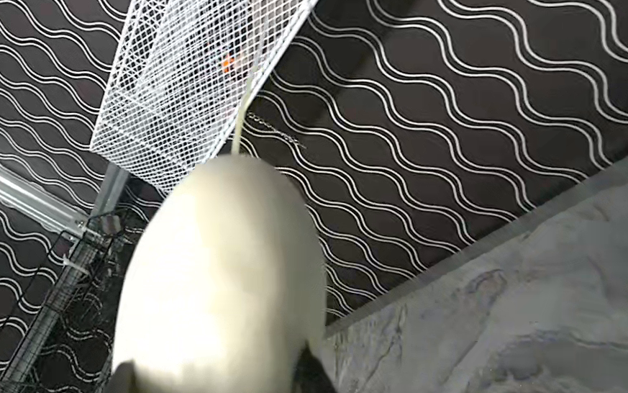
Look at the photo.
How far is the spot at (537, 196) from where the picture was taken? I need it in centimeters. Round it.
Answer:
55
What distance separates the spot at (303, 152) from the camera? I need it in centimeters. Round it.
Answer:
59
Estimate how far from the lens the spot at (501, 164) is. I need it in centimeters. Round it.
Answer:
54
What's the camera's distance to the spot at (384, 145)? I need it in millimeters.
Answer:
552
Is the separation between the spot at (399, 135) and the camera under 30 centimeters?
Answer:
no
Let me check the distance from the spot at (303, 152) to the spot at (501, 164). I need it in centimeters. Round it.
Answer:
21
